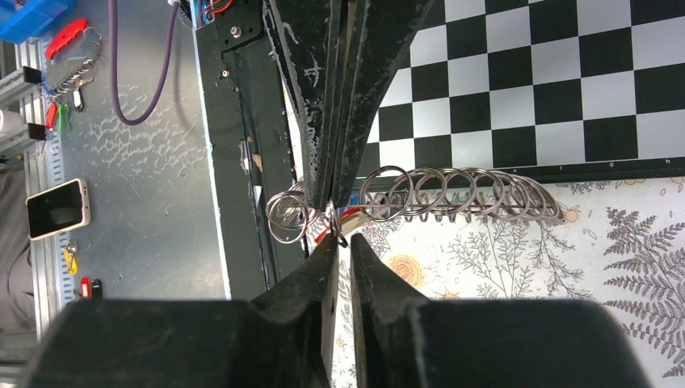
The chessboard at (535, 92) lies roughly twenty-five centimetres from the fingertips.
